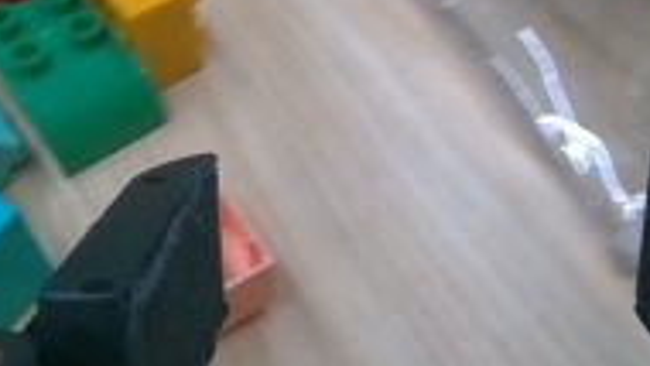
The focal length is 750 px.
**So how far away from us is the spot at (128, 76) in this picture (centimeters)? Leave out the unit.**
20.1

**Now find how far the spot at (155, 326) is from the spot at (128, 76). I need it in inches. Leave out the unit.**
5.4

